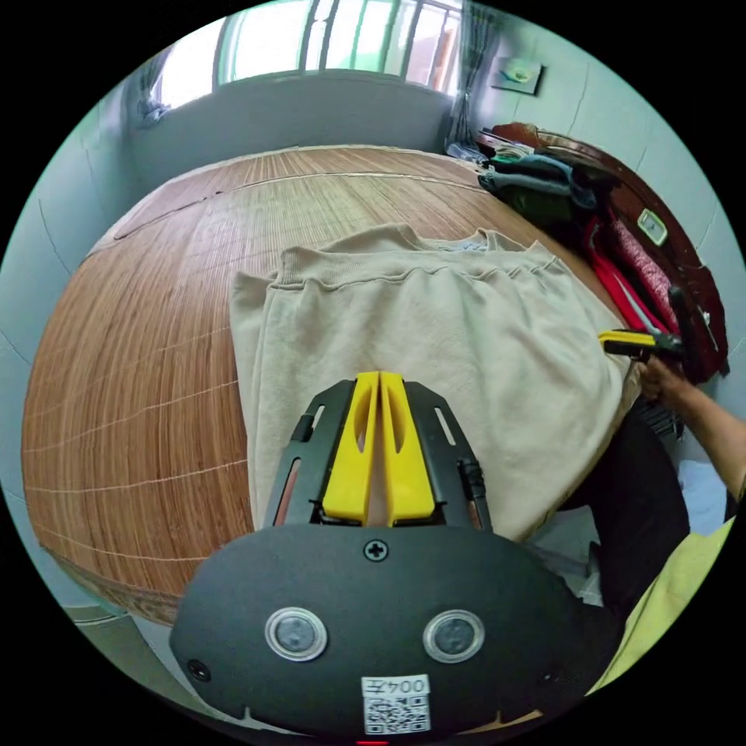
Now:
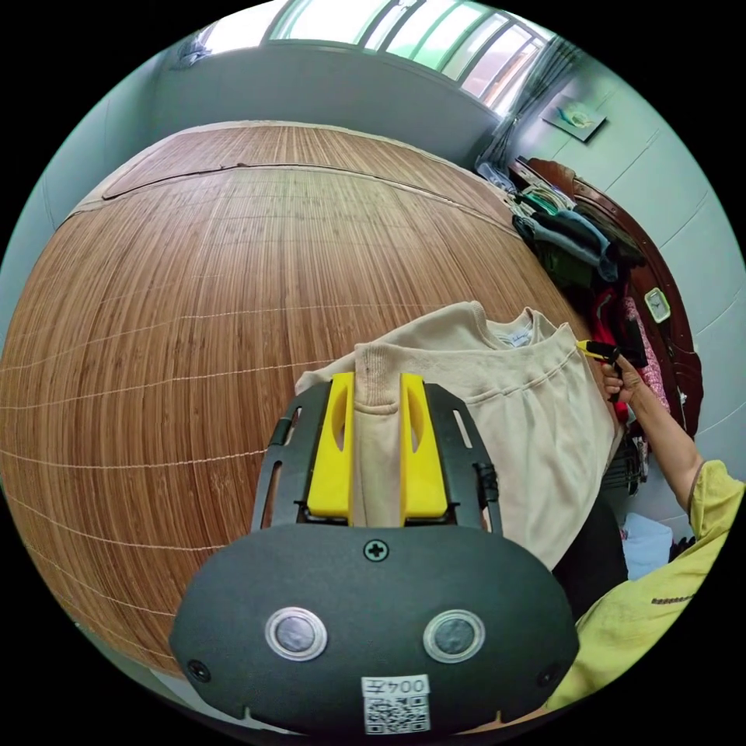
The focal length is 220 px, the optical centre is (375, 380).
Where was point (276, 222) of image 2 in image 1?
[241, 219]
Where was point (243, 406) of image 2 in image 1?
[205, 313]
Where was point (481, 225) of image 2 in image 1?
[438, 188]
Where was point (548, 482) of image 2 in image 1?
[517, 352]
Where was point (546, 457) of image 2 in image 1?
[510, 329]
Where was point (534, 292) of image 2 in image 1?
[498, 225]
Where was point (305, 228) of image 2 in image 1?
[262, 217]
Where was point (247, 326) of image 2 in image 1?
[215, 274]
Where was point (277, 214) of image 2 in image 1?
[243, 214]
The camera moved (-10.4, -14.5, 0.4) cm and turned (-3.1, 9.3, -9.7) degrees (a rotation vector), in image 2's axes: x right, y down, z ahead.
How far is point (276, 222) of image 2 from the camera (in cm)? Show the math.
Match in image 1: (241, 219)
Lens distortion: too large to triangulate
Depth: about 24.2 cm
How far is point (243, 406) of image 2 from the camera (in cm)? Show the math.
Match in image 1: (205, 313)
Lens distortion: too large to triangulate
Depth: about 16.1 cm
